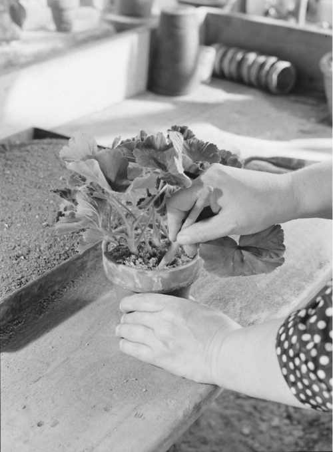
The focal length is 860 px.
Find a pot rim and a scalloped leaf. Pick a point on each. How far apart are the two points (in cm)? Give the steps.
Pot rim: pixel (145, 269), depth ≈ 98.6 cm
Scalloped leaf: pixel (244, 253), depth ≈ 101.3 cm
Offset across the image ≈ 11.7 cm
Depth offset = 101.3 - 98.6 = 2.7 cm
Straight-line distance = √(offset across the image² + depth offset²) = √(11.7² + 2.7²) = 12.0 cm
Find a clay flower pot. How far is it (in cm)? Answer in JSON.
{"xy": [150, 277], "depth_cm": 98.8}
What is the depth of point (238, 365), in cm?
93.5
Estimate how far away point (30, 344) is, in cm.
101.2
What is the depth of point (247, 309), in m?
1.09
